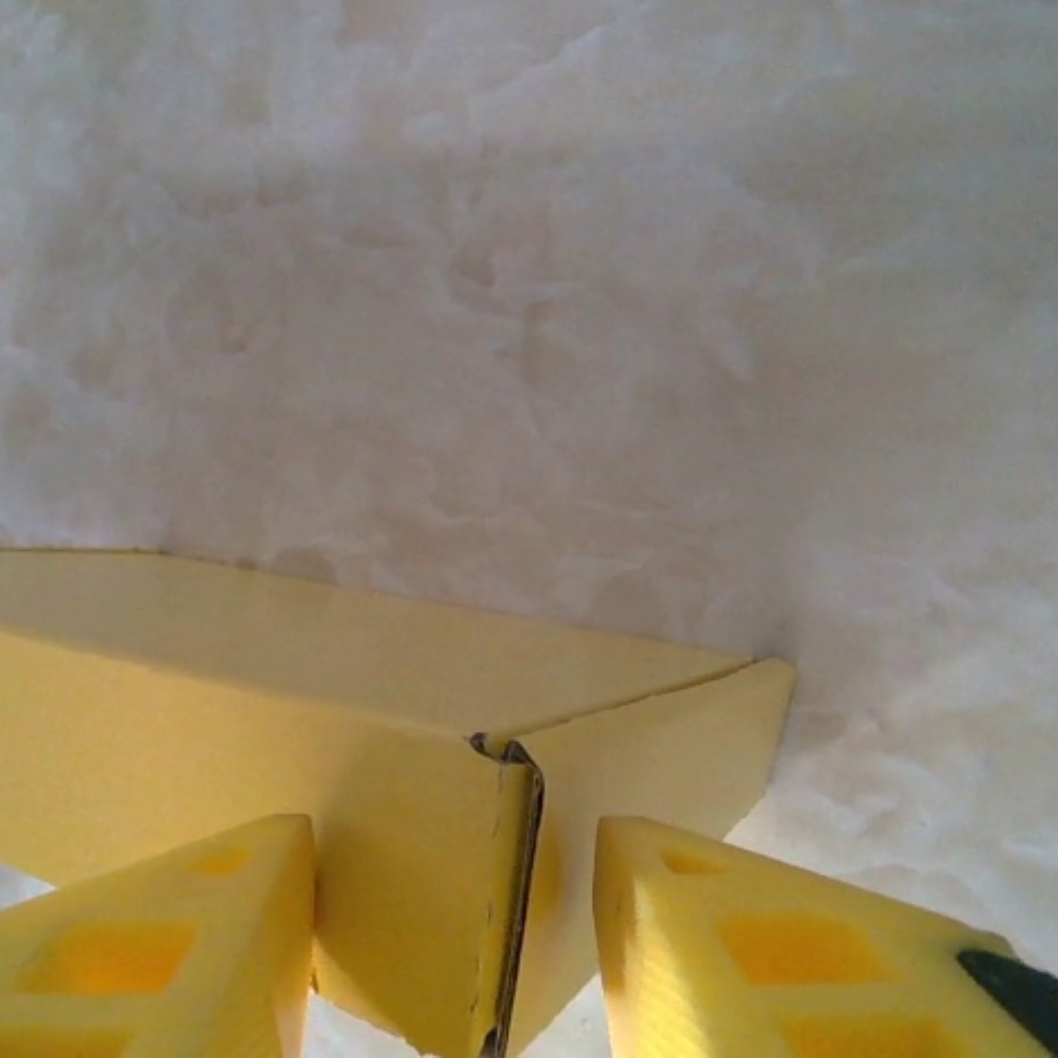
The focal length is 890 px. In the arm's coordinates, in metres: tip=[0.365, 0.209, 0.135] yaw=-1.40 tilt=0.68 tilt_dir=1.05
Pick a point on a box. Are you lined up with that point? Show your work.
Box: at (75, 713)
Spot straight below the gripper: (460, 861)
Error right in the picture ≈ -0.055 m
Error up in the picture ≈ 0.010 m
Picture right, in the arm's axes = (cos(yaw), sin(yaw)) = (cos(-1.40), sin(-1.40)) = (0.170, -0.985)
Picture up, in the arm's axes = (-sin(yaw), cos(yaw)) = (0.985, 0.170)
Move = error right × picture right + error up × picture up = -0.055 × (0.170, -0.985) + 0.010 × (0.985, 0.170) = (0.000, 0.056) m
Target = tip + move = (0.365, 0.209) + (0.000, 0.056) = (0.365, 0.265) m
Length of the move = √(0.000² + 0.056²) = 0.056 m
Lined up (within 0.02 m)? 0.056 ≥ 0.02, so no
